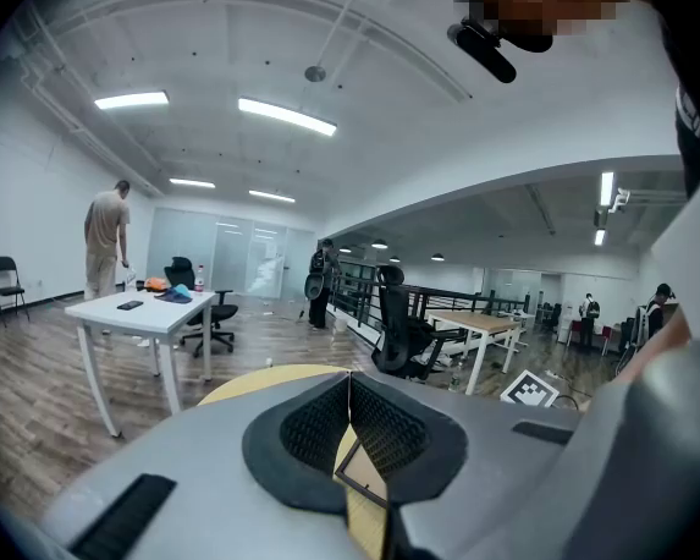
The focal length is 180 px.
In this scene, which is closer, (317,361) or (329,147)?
(317,361)

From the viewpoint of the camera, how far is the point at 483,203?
13.751 feet

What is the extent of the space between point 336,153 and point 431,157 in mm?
2364

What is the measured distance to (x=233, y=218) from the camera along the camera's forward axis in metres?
5.002

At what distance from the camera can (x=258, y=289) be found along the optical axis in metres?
5.394

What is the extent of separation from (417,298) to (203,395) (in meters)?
2.442

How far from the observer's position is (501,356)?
264.8 cm

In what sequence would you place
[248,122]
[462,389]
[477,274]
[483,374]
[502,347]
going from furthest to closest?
1. [477,274]
2. [502,347]
3. [248,122]
4. [483,374]
5. [462,389]

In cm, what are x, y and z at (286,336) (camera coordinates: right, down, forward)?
(-97.1, 87.0, 267.2)

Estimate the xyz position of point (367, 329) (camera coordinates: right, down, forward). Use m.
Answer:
(0.313, 0.904, 3.290)

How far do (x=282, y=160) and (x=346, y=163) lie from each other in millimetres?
1639

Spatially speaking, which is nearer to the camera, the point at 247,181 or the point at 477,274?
the point at 247,181

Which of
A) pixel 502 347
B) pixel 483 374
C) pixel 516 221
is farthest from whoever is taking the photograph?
pixel 516 221

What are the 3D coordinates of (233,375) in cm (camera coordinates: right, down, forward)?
(-109.4, 90.5, 145.6)

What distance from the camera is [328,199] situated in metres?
5.905

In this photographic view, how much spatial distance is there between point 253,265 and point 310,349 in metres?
4.070

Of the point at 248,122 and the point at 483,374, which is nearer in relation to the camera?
the point at 483,374

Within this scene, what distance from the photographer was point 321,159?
3.920 m

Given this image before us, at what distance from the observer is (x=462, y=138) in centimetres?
164.1

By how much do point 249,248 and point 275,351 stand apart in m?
4.233

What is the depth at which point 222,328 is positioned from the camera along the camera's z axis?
2477mm

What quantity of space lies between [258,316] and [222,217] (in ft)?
11.946

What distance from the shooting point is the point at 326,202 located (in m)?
5.986
